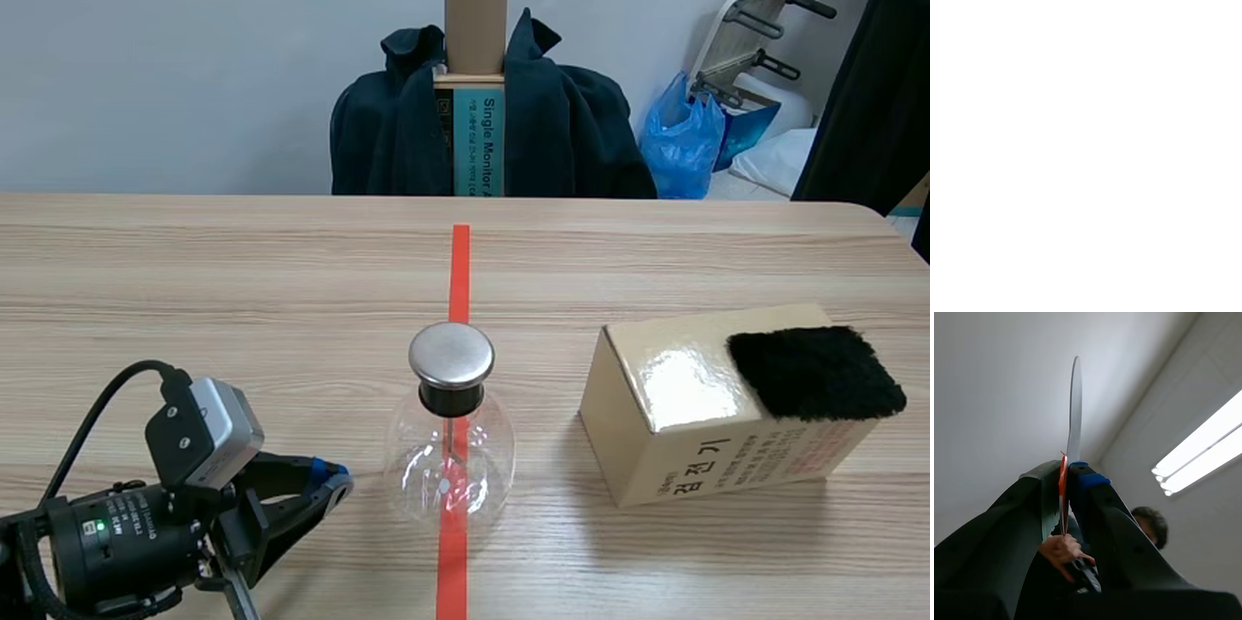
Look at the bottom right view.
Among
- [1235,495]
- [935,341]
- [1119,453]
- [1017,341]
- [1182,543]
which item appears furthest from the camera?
[1119,453]

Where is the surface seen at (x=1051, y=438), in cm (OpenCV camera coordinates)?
(-24.4, -18.0, 166.5)

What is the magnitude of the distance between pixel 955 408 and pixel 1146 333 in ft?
3.168

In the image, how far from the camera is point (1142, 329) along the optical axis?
1173 mm

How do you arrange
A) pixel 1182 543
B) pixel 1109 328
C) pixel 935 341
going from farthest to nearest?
pixel 1182 543
pixel 1109 328
pixel 935 341

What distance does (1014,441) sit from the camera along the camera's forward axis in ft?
5.021

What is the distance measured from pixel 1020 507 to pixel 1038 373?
117.1cm

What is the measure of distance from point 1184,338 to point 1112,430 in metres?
0.811

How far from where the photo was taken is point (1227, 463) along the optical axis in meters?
1.275

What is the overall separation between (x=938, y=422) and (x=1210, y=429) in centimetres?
133.9

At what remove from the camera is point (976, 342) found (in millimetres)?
896

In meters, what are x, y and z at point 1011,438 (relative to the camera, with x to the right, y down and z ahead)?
(-0.454, -0.162, 1.489)

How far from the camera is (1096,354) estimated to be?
119.0cm

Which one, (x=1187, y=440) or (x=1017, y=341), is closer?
(x=1017, y=341)

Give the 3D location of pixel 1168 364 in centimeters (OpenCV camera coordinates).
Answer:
(46.1, -57.8, 140.6)

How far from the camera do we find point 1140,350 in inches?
50.75

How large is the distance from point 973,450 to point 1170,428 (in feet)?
3.858

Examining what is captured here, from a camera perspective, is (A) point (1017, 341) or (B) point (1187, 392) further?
(B) point (1187, 392)

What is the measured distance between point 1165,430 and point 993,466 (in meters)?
1.144

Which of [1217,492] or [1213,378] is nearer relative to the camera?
[1213,378]

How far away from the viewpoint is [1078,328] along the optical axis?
1029 millimetres

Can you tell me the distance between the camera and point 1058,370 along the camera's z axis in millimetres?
1182

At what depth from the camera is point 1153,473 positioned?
177.5cm
